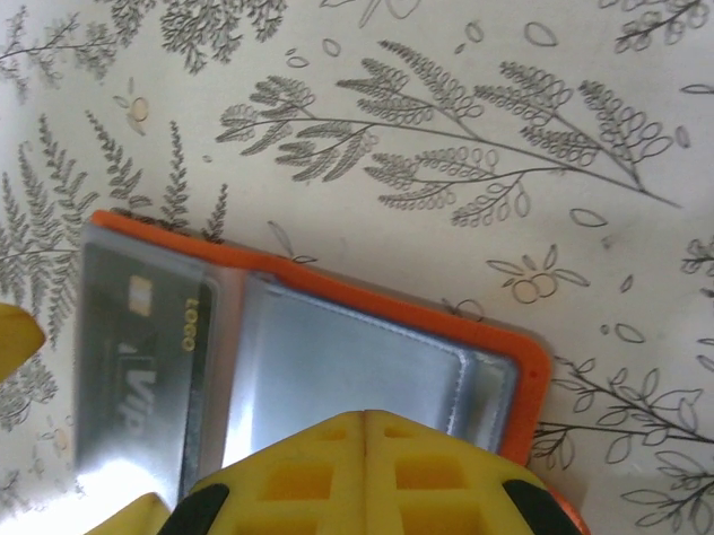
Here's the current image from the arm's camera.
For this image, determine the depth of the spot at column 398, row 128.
10.1cm

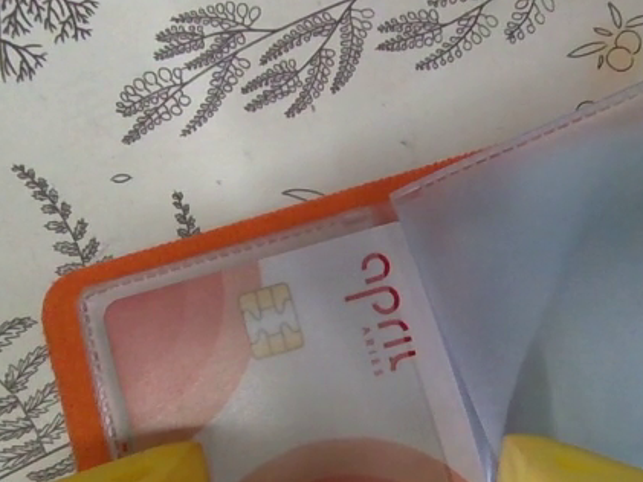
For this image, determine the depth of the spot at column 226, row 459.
9.8cm

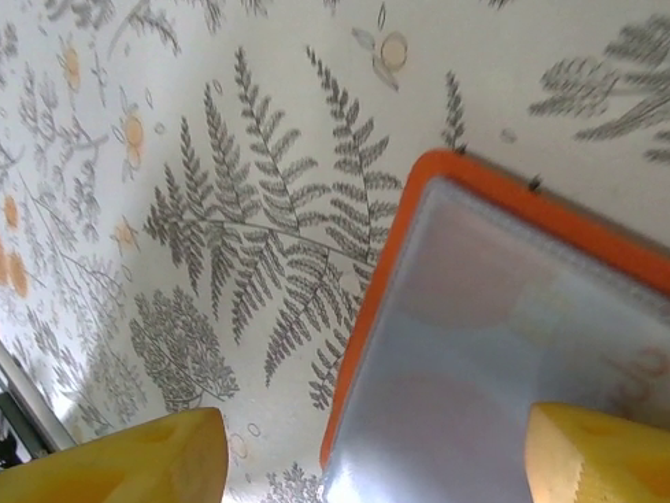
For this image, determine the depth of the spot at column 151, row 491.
6.8cm

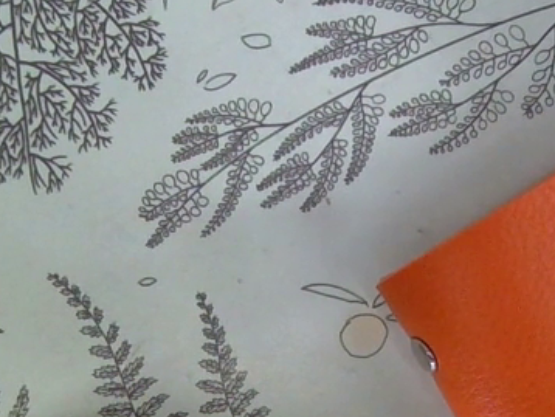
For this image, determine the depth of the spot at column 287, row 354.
10.8cm

